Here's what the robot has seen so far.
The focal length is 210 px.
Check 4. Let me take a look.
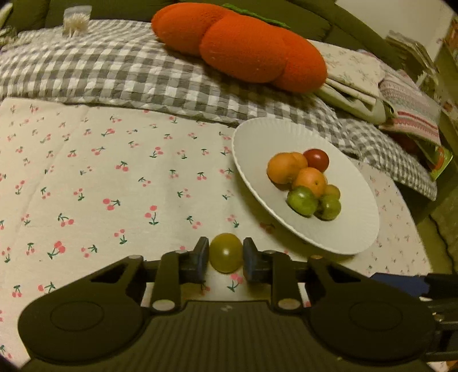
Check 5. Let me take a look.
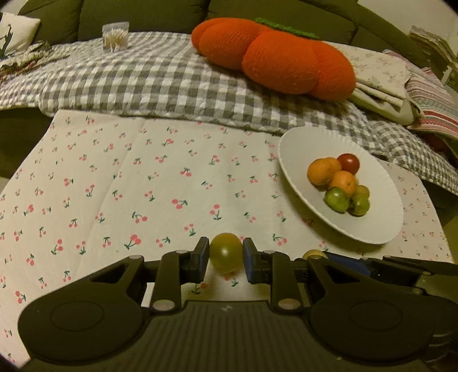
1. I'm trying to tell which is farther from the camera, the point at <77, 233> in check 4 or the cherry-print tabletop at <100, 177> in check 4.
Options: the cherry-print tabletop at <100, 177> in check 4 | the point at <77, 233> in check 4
the cherry-print tabletop at <100, 177> in check 4
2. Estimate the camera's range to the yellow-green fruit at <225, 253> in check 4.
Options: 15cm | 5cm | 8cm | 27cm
15cm
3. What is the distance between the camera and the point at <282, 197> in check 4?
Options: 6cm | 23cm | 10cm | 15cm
23cm
